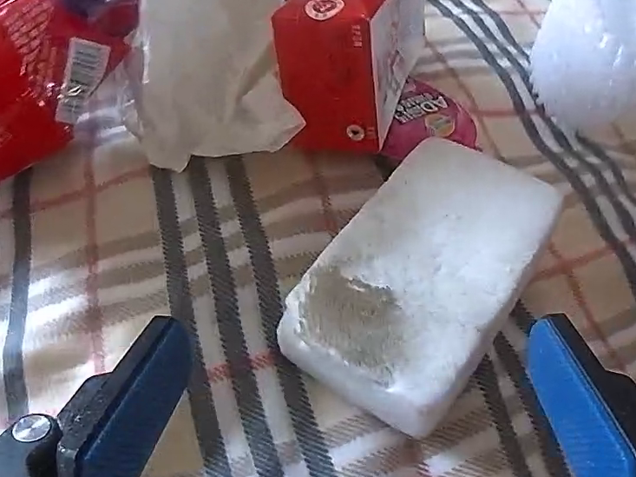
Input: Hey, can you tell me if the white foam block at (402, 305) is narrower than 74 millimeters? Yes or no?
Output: Yes.
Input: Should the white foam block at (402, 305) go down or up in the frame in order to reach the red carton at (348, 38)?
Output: up
